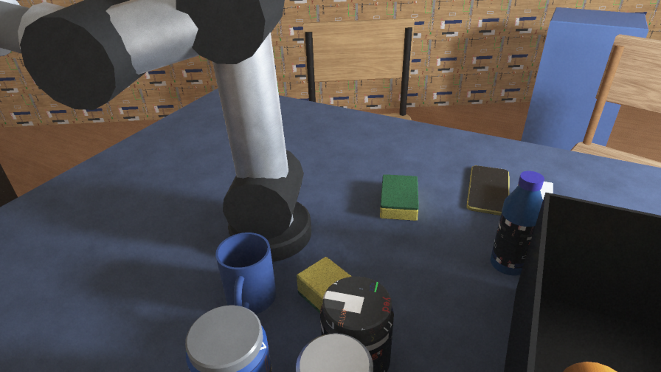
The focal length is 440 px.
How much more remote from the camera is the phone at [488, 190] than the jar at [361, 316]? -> 35.4 cm
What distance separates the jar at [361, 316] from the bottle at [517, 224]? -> 27.5 cm
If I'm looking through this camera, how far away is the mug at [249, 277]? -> 57.0 cm
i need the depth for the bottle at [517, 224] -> 60.7 cm
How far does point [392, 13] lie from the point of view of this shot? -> 267.2 cm
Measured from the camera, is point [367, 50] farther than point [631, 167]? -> yes
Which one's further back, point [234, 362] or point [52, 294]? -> point [52, 294]
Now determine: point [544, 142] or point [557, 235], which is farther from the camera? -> point [544, 142]
